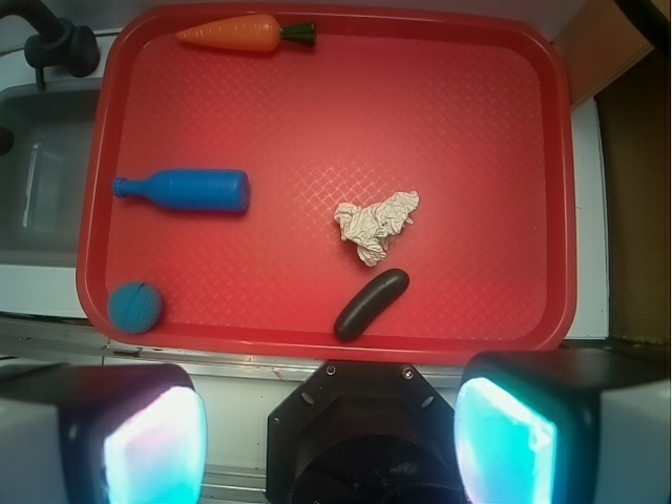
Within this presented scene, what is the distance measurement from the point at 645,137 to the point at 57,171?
0.52m

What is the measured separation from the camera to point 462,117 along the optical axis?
302mm

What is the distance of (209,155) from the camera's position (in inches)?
11.98

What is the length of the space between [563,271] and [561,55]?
0.21 m

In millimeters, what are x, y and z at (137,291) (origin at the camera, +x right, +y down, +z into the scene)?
(-142, 27, 266)

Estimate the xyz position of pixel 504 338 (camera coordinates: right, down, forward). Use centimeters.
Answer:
(15.5, 6.8, 28.4)

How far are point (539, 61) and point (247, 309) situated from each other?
34.9 cm

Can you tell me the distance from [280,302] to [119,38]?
0.946ft

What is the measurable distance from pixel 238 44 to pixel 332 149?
12.8 centimetres

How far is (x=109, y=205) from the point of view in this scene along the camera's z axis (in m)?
0.30

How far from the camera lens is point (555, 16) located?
0.28 meters

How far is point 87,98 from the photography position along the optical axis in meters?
0.32

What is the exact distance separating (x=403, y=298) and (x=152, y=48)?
0.33 meters

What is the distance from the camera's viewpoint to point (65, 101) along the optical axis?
319 mm

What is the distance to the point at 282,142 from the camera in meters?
0.30

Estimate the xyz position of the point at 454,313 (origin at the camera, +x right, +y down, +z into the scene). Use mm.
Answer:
(113, 47, 287)

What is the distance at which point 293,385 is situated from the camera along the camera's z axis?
11.23 inches

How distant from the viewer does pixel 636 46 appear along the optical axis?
8.45 inches
